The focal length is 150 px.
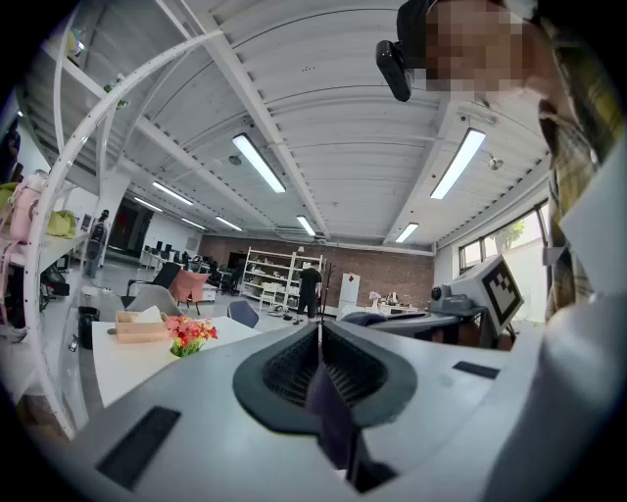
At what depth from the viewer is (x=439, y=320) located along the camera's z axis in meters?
0.110
